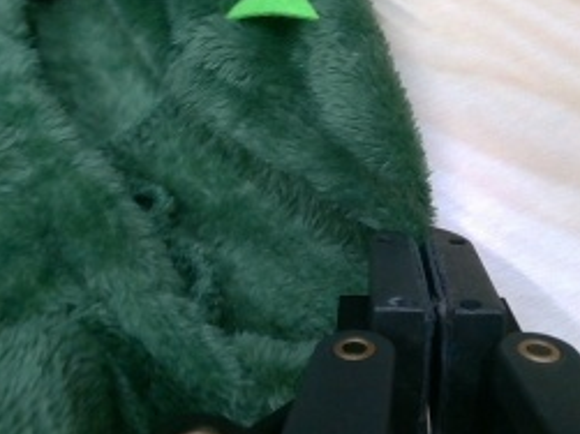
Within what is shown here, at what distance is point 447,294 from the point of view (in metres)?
0.074

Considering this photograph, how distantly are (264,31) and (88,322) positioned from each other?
6.6 cm

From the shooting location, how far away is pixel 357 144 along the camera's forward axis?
0.095m

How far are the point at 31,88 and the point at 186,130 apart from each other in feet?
0.120

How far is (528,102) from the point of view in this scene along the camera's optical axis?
0.408 feet

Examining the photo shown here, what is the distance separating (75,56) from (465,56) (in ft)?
0.333

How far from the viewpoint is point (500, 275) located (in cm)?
11.0

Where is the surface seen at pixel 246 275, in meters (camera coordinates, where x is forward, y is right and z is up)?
(0.098, -0.008, -0.011)

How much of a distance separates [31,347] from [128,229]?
1.01 inches

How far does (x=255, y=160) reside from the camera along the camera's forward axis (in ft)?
0.333

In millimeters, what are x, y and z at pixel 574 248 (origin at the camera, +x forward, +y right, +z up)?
(108, 66, -7)

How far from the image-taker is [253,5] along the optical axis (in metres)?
0.107

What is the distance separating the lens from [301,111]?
101mm

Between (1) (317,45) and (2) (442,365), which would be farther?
(1) (317,45)

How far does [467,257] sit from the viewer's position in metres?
0.083

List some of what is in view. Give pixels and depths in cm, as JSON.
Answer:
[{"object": "fleece", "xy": [112, 241], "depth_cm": 9.9}]

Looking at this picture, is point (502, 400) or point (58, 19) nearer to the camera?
point (502, 400)
